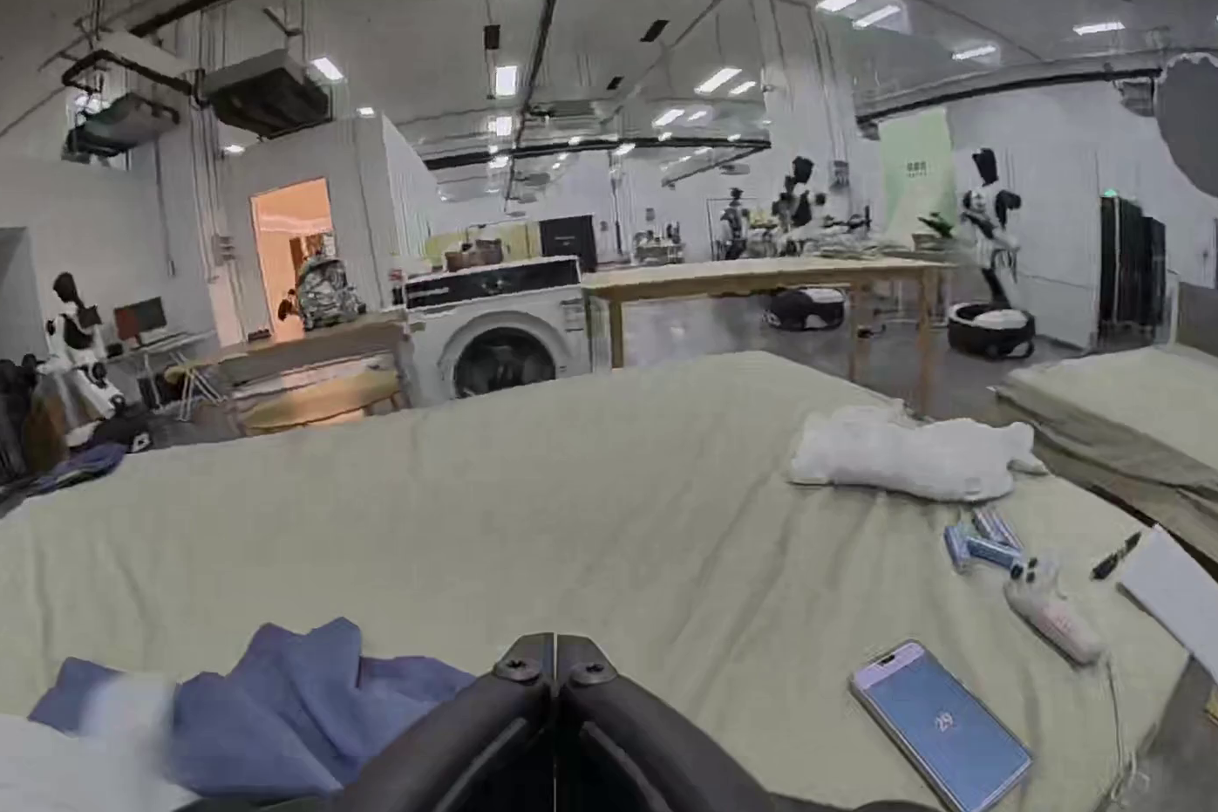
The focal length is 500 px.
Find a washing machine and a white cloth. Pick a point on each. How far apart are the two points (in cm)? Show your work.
Washing machine: pixel (503, 325), depth ~ 162.0 cm
White cloth: pixel (858, 446), depth ~ 56.2 cm
Difference in the image plane ~ 65.9 cm
Depth difference = 162.0 - 56.2 = 105.8 cm
Distance = sqrt(difference in the image plane**2 + depth difference**2) = sqrt(65.9**2 + 105.8**2) = 124.6 cm
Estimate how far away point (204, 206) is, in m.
4.925
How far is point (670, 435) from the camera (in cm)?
77.4
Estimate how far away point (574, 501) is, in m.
0.620
